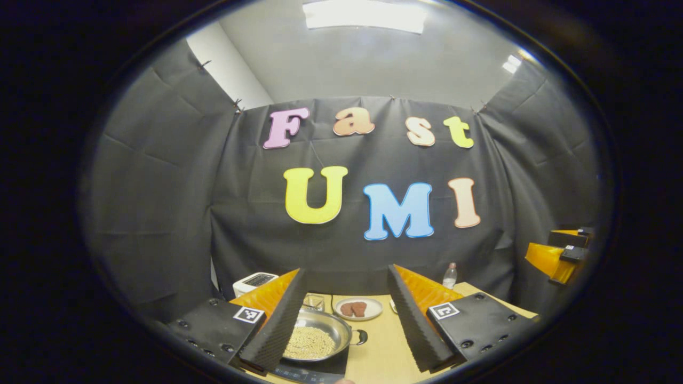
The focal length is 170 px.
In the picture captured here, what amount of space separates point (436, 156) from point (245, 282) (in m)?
1.235

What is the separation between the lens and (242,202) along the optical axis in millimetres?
910

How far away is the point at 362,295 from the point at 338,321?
444mm

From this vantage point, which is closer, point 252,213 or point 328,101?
point 252,213

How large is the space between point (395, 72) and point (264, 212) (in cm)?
250.4

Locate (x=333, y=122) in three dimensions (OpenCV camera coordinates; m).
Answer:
(-0.055, -0.535, 1.039)

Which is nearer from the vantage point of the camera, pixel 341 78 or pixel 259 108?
pixel 259 108

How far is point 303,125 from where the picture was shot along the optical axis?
105.7 cm

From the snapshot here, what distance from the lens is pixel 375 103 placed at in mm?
1065

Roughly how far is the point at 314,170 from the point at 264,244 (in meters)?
0.553

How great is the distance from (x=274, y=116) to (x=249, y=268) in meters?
1.215

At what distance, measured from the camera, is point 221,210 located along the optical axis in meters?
0.880

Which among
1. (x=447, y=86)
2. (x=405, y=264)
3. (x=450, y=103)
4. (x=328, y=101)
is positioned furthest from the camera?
(x=450, y=103)

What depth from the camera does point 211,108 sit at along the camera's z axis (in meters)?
0.802

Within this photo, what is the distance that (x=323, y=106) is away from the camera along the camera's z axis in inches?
43.41

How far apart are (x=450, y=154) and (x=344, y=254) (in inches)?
36.12

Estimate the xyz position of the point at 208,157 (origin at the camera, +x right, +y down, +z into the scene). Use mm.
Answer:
(-876, -273, 847)

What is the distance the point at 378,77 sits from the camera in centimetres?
187.6

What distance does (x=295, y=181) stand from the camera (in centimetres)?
92.5

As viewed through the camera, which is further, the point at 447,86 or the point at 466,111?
the point at 447,86

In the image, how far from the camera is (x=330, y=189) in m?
0.898

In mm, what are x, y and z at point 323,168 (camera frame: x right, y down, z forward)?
(-100, -161, 941)

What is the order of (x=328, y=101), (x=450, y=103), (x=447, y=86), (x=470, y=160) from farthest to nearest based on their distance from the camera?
1. (x=450, y=103)
2. (x=447, y=86)
3. (x=328, y=101)
4. (x=470, y=160)
